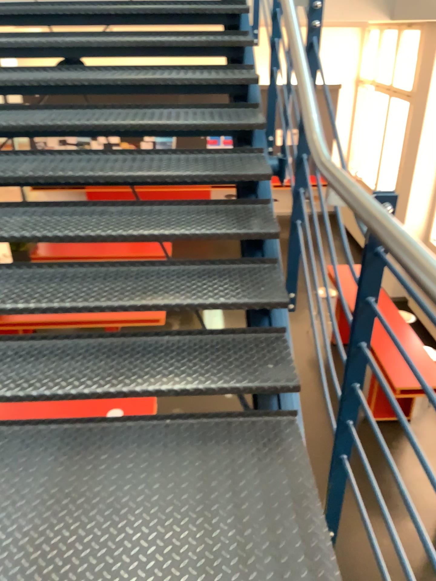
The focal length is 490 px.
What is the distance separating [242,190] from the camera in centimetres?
229

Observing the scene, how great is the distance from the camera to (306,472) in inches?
62.9

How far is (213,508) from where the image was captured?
1469mm

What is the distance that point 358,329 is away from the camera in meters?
1.24

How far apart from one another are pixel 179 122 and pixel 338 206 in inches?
57.3

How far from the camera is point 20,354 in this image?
187 centimetres

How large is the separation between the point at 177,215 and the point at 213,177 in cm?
27

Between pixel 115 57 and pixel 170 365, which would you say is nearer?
pixel 170 365

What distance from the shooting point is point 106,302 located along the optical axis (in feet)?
6.15

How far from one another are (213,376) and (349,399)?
58 cm

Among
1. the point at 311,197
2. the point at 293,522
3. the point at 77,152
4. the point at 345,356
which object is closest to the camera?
the point at 345,356

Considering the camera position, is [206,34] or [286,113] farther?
[206,34]

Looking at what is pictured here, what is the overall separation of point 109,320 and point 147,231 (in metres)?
0.45

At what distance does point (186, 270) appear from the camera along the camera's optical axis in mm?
2094

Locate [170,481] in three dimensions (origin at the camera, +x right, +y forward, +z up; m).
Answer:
(-0.15, 1.56, -0.63)

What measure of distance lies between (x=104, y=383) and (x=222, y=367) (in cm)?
43

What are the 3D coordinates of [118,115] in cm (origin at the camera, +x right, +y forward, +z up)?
(-52, 256, 88)

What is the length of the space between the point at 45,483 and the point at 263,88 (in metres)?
2.09

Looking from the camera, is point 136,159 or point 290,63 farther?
point 136,159

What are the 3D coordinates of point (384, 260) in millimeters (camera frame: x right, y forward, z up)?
(383, 1125, 53)

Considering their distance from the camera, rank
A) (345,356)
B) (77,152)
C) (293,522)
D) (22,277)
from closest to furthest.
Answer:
1. (345,356)
2. (293,522)
3. (22,277)
4. (77,152)

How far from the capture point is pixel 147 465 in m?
1.61

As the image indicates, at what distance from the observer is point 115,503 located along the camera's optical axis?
1.48 metres
